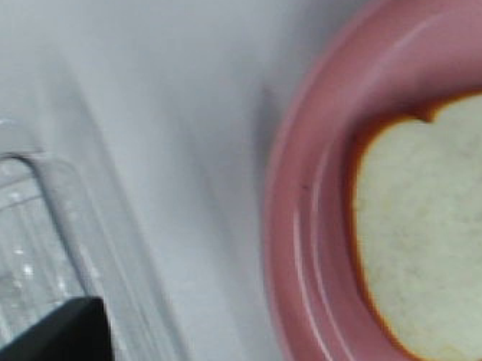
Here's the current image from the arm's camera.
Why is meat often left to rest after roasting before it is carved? Resting helps the meat keep more of its juices when it is cut.
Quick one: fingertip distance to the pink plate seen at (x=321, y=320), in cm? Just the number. 14.6
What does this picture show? A slice of what looks like bread with a brown crust on a pink dish, beside a clear plastic-looking object on a pale surface.
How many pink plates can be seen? One
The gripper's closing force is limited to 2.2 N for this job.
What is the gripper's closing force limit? 2.2 N
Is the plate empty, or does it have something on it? It has something on it
